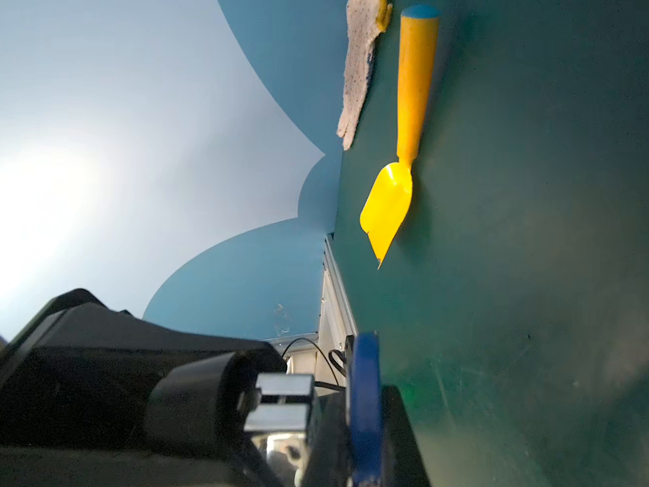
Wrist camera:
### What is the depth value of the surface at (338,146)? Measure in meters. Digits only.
0.57

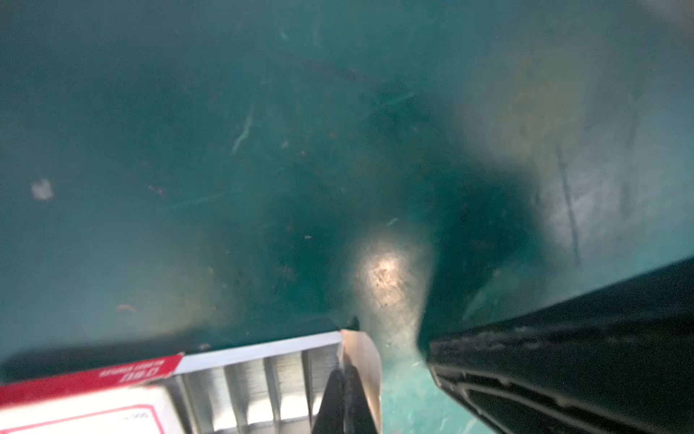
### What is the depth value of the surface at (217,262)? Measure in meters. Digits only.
0.08

